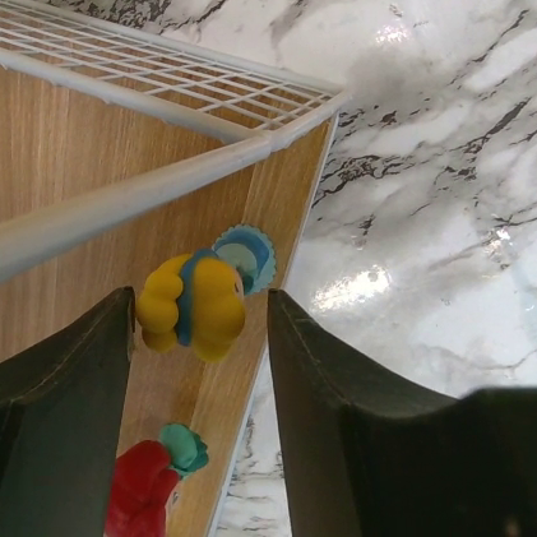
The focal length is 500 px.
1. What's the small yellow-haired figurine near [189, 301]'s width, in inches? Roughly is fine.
1 in.
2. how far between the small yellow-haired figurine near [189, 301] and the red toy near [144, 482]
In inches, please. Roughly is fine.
4 in.
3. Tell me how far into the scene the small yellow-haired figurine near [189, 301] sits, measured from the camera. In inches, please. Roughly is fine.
5 in.
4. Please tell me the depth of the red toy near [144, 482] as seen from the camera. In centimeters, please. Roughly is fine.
18 cm.
